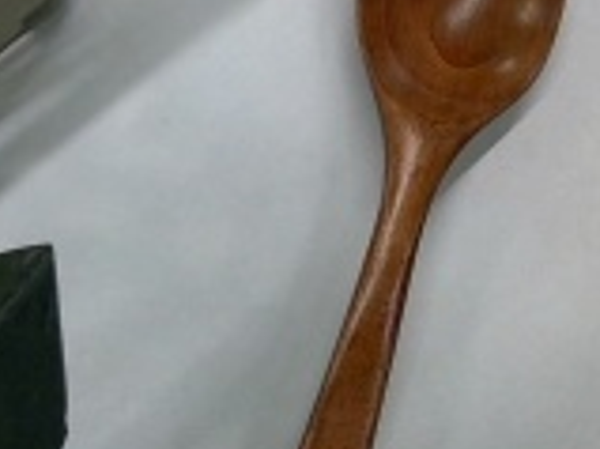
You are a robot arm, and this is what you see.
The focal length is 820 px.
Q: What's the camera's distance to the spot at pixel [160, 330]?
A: Roughly 15.7 cm.
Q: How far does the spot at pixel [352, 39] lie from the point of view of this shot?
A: About 17.4 cm from the camera.
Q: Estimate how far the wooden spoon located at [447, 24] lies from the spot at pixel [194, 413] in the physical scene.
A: Best guess: 8.8 cm.
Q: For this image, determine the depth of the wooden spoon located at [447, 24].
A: Its depth is about 15.8 cm.
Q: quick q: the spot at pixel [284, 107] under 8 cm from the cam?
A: No.
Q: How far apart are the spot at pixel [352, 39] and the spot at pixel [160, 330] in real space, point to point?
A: That's roughly 7.2 cm.
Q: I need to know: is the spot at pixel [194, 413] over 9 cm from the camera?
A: Yes.
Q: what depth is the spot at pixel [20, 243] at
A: Approximately 15.8 cm.
